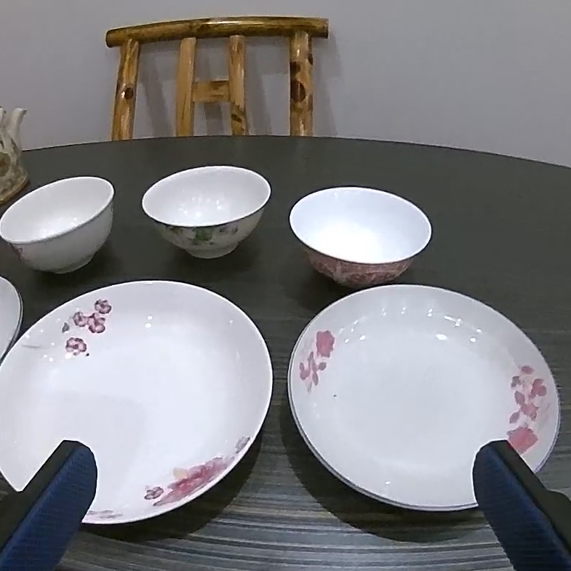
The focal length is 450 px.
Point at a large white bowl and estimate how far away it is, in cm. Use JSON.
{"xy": [361, 236], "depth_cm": 38.4}
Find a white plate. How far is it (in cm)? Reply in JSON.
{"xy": [405, 380], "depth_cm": 28.6}
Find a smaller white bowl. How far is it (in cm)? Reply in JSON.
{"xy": [74, 228], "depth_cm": 32.9}
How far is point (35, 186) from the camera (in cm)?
52.1
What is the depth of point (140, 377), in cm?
29.0
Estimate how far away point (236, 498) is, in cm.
23.4
